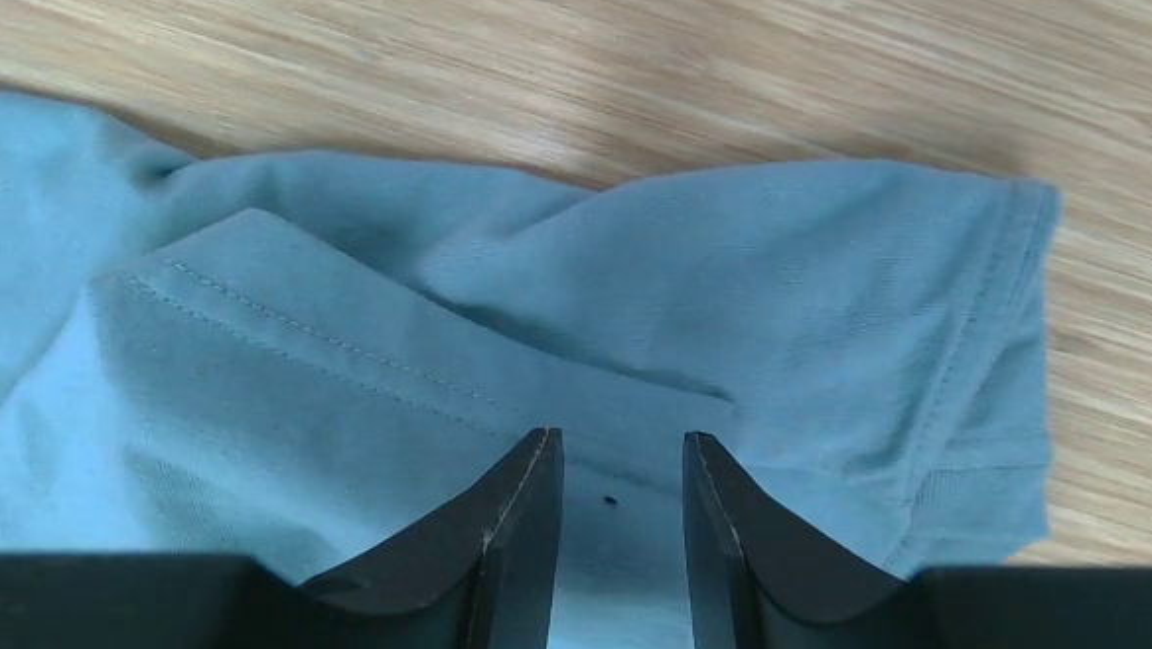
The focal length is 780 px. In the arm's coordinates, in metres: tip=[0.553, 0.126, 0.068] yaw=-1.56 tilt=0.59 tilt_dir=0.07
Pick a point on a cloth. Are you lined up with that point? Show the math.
Cloth: at (267, 356)
Spot straight below the gripper: (624, 396)
Gap right in the image ≈ -0.069 m
Gap up in the image ≈ 0.016 m
Image right, in the arm's axes = (cos(yaw), sin(yaw)) = (cos(-1.56), sin(-1.56)) = (0.011, -1.000)
Image up, in the arm's axes = (-sin(yaw), cos(yaw)) = (1.000, 0.011)
Move = gap right × image right + gap up × image up = -0.069 × (0.011, -1.000) + 0.016 × (1.000, 0.011) = (0.015, 0.069) m
Target = tip + move = (0.553, 0.126) + (0.015, 0.069) = (0.568, 0.195) m
Length of the move = √(0.015² + 0.069²) = 0.071 m
Lined up (within 0.02 m)? 0.071 ≥ 0.02, so no
